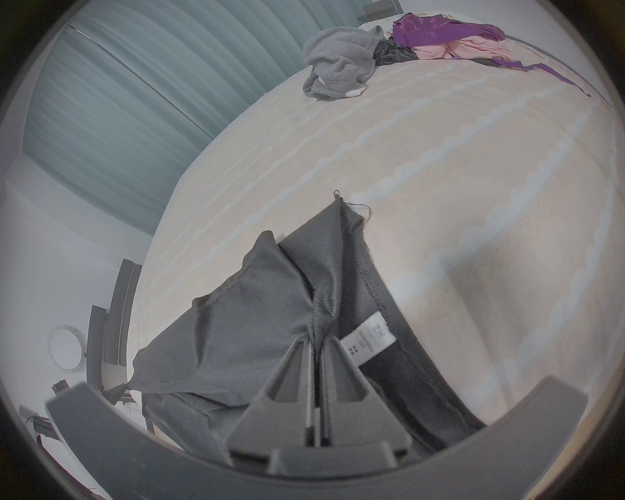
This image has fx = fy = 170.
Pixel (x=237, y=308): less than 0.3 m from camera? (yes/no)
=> yes
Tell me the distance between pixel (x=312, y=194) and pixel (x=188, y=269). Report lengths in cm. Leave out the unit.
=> 26
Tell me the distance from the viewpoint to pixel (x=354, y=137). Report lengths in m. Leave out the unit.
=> 0.17
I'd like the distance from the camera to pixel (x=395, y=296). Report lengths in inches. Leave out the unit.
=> 4
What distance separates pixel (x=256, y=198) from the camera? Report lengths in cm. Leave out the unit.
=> 22
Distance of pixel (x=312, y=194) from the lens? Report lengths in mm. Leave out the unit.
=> 166
